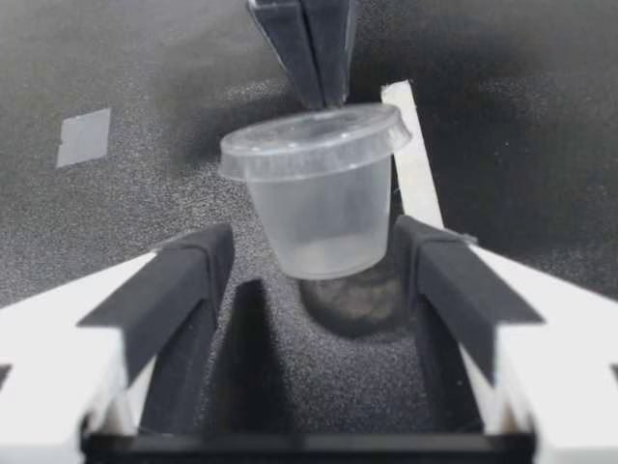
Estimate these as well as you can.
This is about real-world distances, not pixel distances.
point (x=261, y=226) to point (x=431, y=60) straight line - 7.5 cm
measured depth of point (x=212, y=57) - 21.7 cm
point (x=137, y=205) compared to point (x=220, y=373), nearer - point (x=220, y=373)
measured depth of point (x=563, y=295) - 7.9 cm
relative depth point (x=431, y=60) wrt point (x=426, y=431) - 5.4 cm
